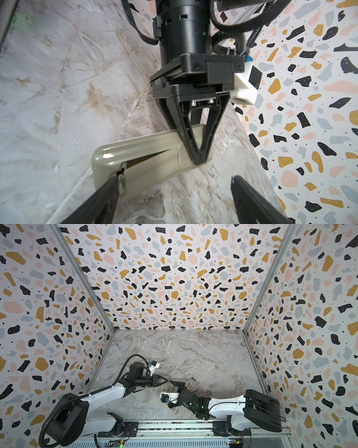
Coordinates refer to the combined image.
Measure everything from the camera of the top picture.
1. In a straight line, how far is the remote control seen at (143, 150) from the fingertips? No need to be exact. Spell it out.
Four centimetres.
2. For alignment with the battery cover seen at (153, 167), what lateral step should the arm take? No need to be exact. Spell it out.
Two centimetres left.
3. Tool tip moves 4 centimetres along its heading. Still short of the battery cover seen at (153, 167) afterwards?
No.
